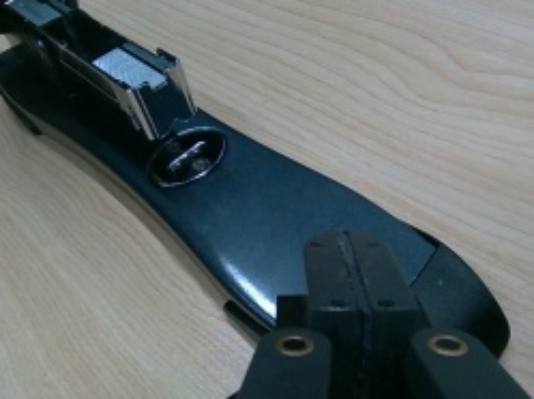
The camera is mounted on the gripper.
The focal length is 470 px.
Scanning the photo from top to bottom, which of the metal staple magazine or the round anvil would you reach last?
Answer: the round anvil
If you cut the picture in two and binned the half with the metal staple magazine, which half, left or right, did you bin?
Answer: left
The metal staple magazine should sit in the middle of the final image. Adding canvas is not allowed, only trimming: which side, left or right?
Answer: right
